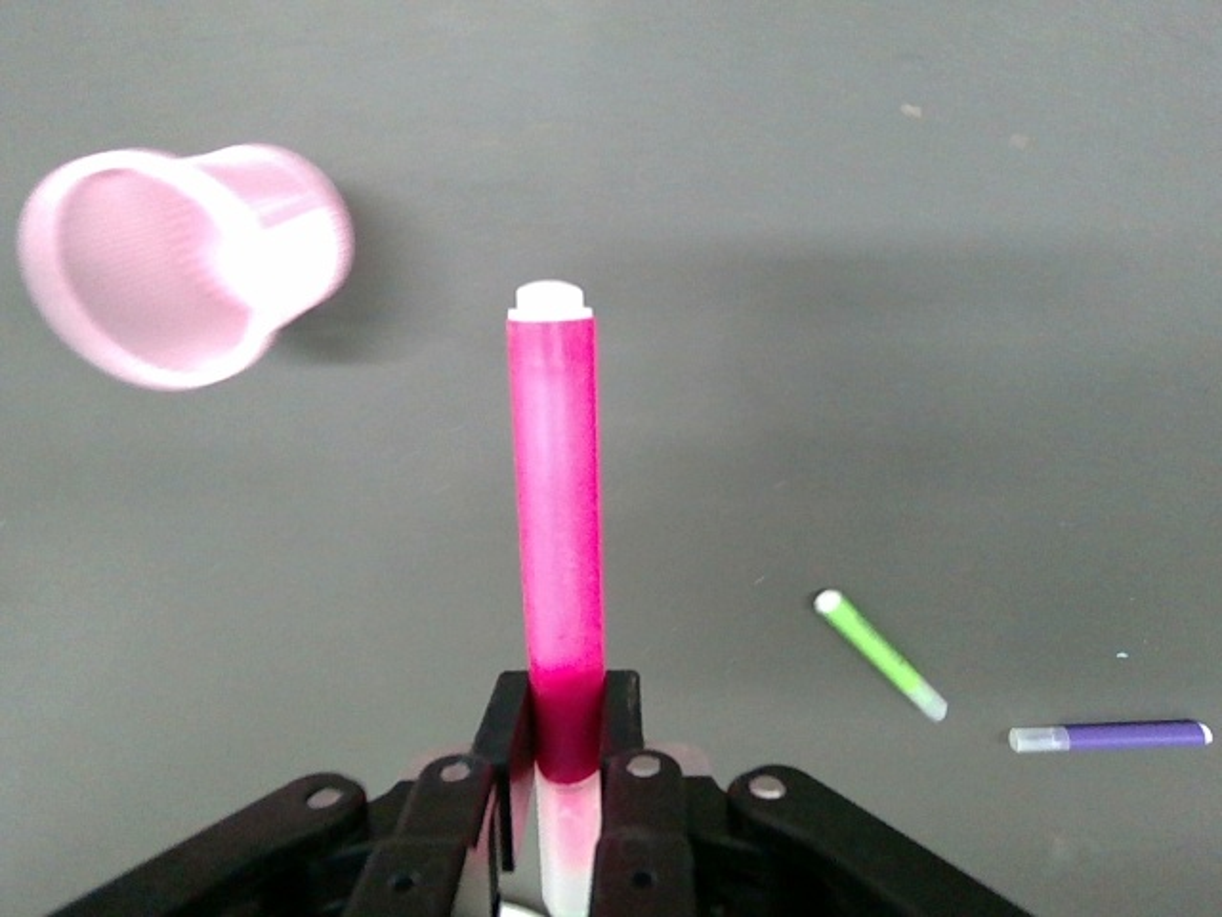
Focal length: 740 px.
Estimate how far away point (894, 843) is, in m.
0.098
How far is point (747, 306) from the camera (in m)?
0.386
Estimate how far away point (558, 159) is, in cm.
35.5
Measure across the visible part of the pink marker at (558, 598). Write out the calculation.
Real size ≈ 1.4 cm
Edge pixels: (523, 599), (599, 597)
Size in the image = sqrt((599 - 523)^2 + (599 - 597)^2) = 76 px
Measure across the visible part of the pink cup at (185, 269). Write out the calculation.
Real size ≈ 8.8 cm
Edge pixels: (182, 159), (190, 386)
Size in the image = sqrt((190 - 182)^2 + (386 - 159)^2) = 227 px
